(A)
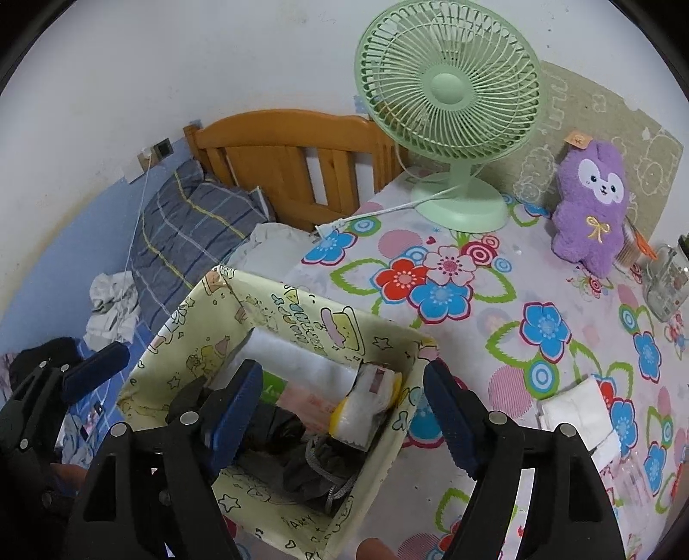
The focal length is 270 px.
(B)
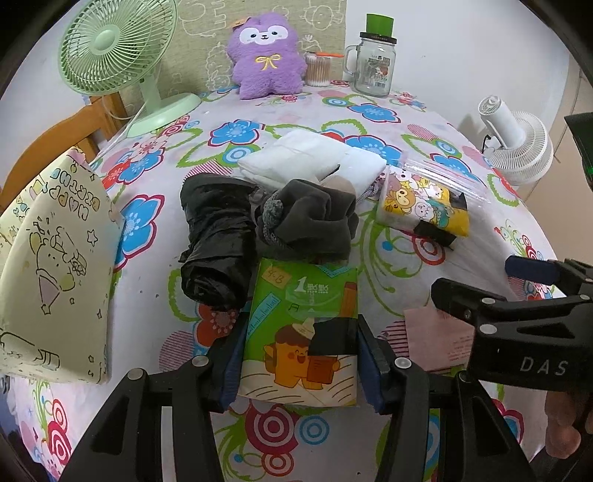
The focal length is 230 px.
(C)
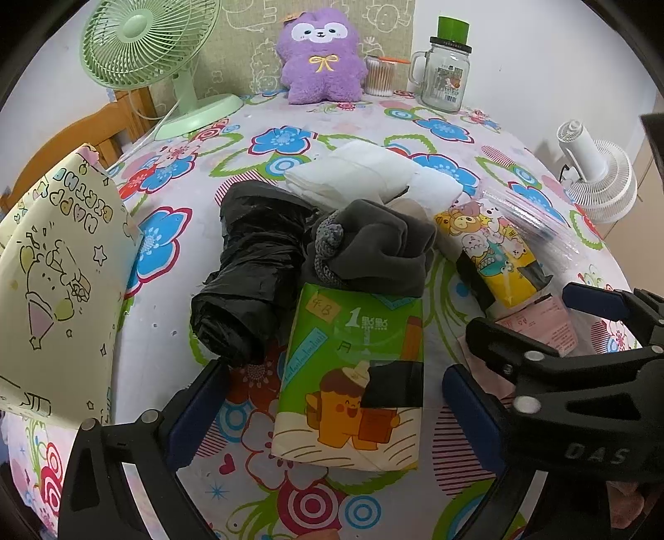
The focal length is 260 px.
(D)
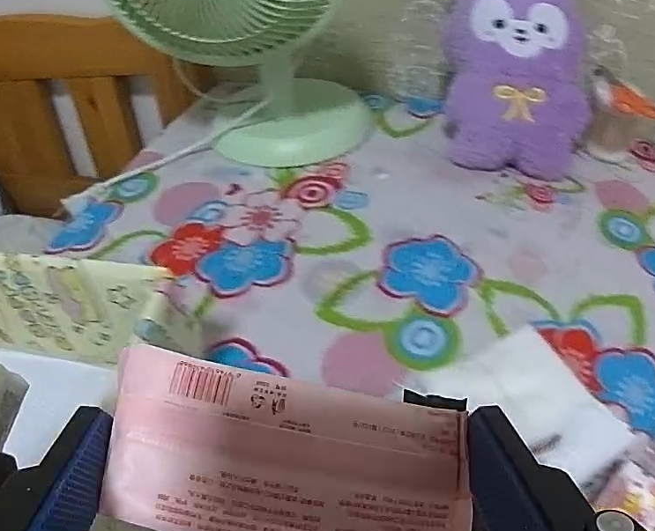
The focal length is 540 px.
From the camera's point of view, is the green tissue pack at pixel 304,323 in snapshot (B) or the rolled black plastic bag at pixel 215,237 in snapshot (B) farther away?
It's the rolled black plastic bag.

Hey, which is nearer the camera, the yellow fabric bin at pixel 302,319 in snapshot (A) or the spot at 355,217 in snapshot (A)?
I'd say the yellow fabric bin at pixel 302,319 in snapshot (A).

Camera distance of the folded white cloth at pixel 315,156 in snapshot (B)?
About 17 cm from the camera.

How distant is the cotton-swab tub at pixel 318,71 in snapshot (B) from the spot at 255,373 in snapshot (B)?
About 51 cm, straight-line.

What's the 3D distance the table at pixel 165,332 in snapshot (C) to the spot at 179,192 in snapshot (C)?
Around 14 cm, point to point.

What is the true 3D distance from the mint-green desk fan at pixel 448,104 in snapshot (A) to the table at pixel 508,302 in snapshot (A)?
Best guess: 23 cm.

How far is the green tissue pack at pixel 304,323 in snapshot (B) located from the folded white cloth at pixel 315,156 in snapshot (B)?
My estimate is 14 cm.

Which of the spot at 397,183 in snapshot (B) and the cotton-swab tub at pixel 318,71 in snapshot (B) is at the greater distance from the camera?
The cotton-swab tub at pixel 318,71 in snapshot (B), it's more distant.

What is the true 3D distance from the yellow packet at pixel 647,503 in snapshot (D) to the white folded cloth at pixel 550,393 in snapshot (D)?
Roughly 9 cm in a straight line.

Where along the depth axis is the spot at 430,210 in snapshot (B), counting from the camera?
Maybe 14 cm.

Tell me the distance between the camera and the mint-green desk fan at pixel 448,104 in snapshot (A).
Depth: 20 cm.

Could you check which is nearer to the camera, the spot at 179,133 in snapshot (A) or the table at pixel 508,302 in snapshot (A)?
The table at pixel 508,302 in snapshot (A) is nearer.

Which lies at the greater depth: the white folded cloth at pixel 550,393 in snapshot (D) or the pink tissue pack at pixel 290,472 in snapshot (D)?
the white folded cloth

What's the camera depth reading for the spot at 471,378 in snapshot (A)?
Looks like 22 cm.

